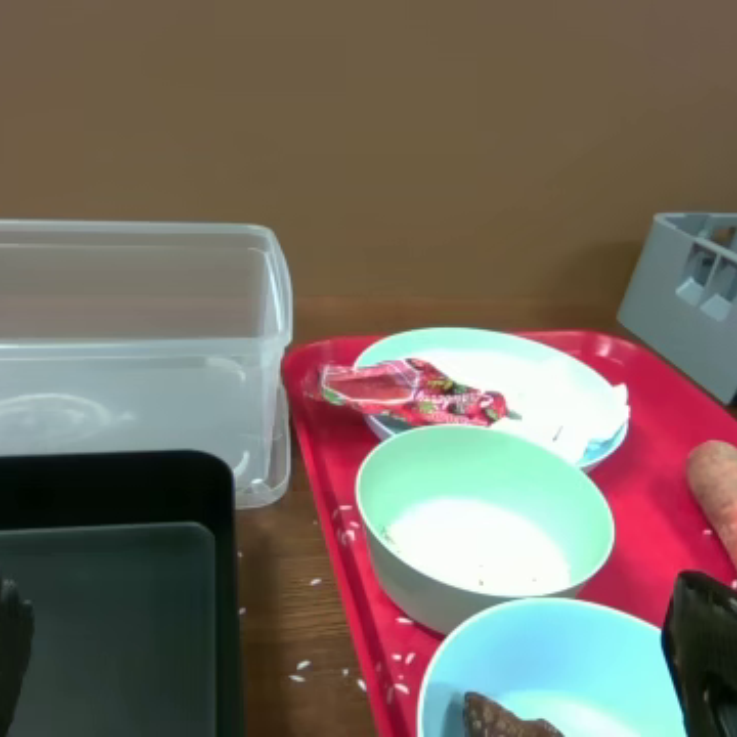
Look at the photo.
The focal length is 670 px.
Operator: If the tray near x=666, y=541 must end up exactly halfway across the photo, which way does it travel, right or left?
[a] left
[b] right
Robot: a
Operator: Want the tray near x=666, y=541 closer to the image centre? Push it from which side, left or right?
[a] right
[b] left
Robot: a
